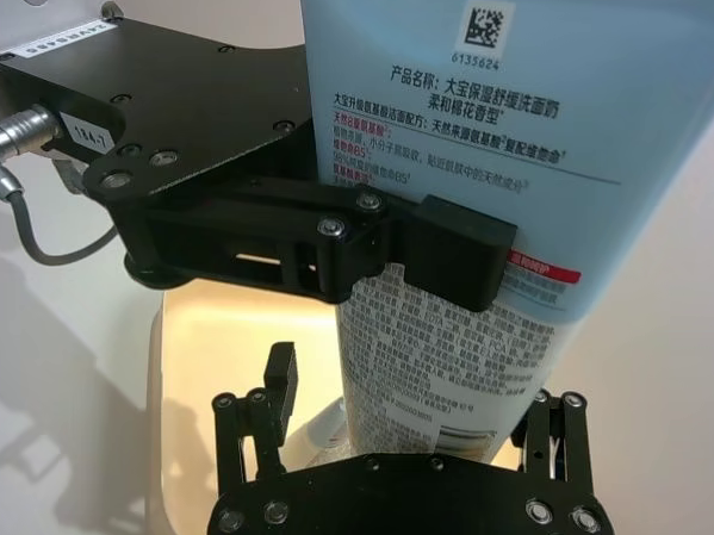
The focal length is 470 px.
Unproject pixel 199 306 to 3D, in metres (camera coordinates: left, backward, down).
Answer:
(0.149, -0.447, 0.037)

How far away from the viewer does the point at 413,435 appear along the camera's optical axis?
12.1 centimetres

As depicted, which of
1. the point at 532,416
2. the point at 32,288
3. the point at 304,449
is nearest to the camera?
the point at 532,416

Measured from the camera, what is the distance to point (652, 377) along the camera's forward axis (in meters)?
0.368

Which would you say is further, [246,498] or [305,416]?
[305,416]

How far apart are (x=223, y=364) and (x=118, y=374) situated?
86 millimetres

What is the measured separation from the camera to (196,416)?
389mm

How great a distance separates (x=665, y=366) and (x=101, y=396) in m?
0.443

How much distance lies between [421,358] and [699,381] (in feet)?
1.124

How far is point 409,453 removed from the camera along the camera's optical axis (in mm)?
126

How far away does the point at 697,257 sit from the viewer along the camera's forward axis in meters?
0.350

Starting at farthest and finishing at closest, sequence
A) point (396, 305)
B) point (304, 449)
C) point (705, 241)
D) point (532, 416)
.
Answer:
point (705, 241) → point (304, 449) → point (532, 416) → point (396, 305)

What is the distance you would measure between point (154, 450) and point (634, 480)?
14.83 inches

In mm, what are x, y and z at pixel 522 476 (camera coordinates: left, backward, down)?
(-42, -117, 53)

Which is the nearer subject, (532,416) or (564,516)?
(564,516)

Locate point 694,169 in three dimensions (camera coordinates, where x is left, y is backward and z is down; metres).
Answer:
(-0.265, -0.359, -0.077)

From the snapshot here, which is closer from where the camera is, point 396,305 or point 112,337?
point 396,305

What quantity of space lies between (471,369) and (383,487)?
4.0 centimetres

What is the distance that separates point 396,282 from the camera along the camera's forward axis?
9.6 cm

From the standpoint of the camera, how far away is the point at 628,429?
14.90 inches

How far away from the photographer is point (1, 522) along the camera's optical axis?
11.84 inches

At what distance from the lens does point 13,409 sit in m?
0.340

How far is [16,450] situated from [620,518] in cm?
45.9
